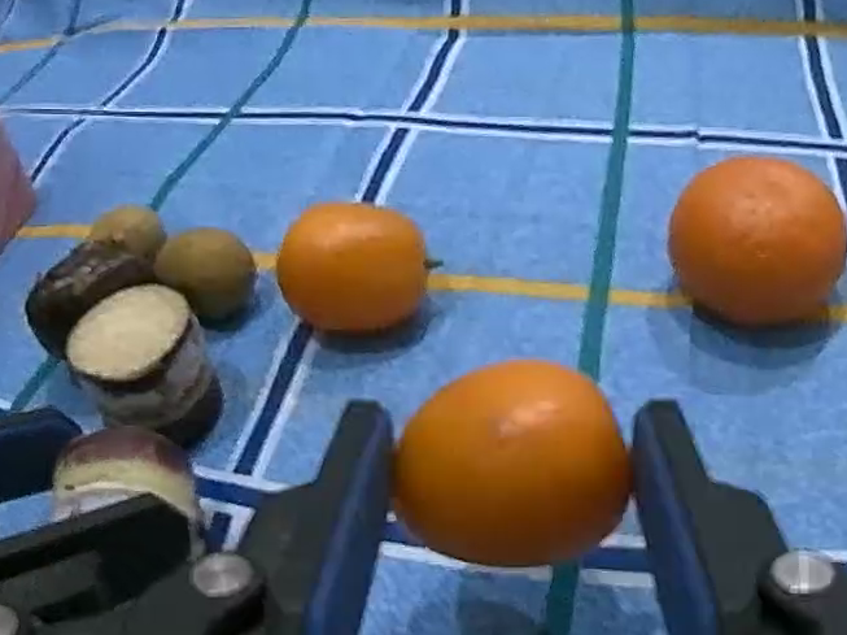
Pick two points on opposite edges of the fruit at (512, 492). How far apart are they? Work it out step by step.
Actual size ≈ 3.1 cm
Endpoints: (506, 363), (516, 565)
Size in pixels = √((516 - 506)² + (565 - 363)²) = 202 px
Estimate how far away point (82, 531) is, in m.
0.112
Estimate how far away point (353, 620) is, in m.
0.086
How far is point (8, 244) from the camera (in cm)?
25.4
